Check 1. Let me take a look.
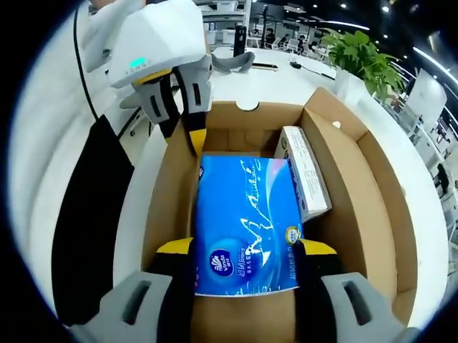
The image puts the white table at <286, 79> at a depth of 50.0 centimeters.
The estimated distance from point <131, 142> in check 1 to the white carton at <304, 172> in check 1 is 165.1 centimeters.
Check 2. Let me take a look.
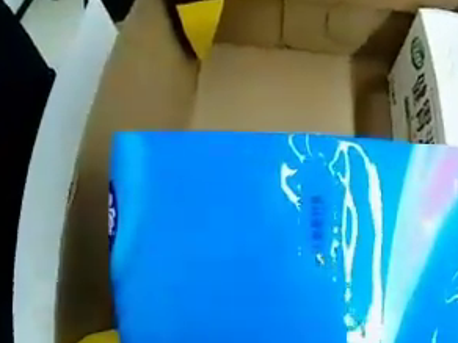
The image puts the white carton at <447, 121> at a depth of 10.7 centimeters.
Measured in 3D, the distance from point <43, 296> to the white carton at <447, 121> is 23.1 centimeters.
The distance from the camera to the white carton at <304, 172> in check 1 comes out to 14.3 centimeters.
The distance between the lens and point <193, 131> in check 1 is 16.1 centimeters.
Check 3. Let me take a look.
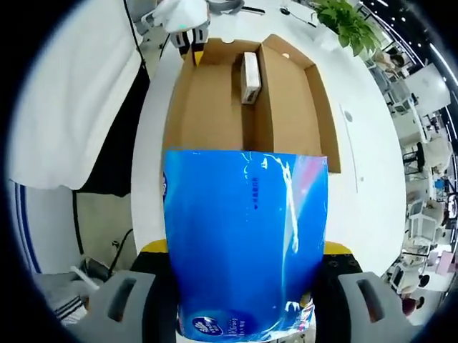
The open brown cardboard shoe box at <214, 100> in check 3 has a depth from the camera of 29.6 centimeters.
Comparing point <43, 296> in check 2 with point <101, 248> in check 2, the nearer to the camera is point <101, 248> in check 2.
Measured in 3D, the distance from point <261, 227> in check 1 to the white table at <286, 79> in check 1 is 59.9 centimeters.
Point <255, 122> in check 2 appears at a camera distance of 18.4 centimeters.
